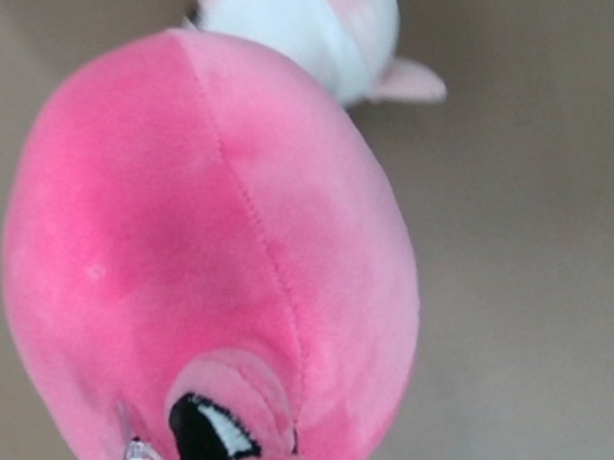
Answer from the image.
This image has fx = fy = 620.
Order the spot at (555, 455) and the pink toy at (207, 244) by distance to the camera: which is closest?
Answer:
the pink toy at (207, 244)
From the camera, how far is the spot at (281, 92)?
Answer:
18.9 cm
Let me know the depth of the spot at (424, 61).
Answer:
47.8 cm
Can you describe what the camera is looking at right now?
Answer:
A large, rounded pink plush toy fills much of the view, with a stitched seam running down it and a black and white embroidered patch near the bottom. Behind it at the top is part of a white and pale pink soft toy. The background is a plain brownish-grey surface.
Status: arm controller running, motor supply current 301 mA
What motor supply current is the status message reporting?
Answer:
301 mA
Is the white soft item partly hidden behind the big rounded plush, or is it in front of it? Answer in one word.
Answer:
Behind
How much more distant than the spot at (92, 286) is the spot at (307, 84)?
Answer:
3.2 cm
